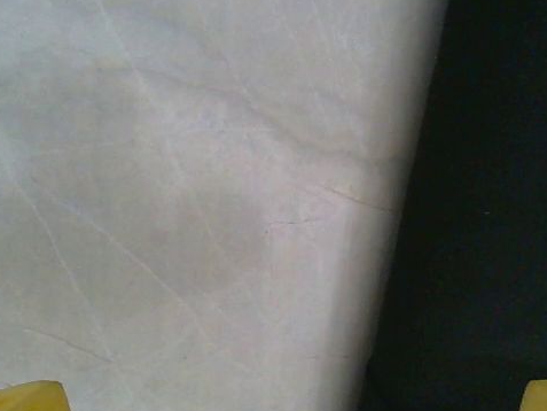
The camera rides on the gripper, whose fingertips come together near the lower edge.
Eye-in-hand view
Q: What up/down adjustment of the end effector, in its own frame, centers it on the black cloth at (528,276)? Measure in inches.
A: down by 0.8
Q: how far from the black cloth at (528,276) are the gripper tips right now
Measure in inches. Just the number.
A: 5.0
